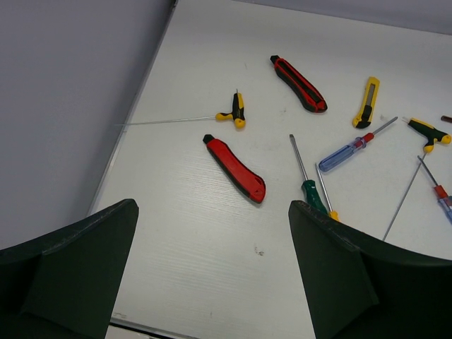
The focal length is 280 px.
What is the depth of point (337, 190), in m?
0.48
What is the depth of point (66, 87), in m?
0.39
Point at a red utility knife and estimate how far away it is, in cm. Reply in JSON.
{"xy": [250, 183], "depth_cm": 46.0}
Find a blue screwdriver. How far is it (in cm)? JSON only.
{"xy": [349, 150], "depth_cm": 48.9}
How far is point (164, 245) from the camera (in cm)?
44.4
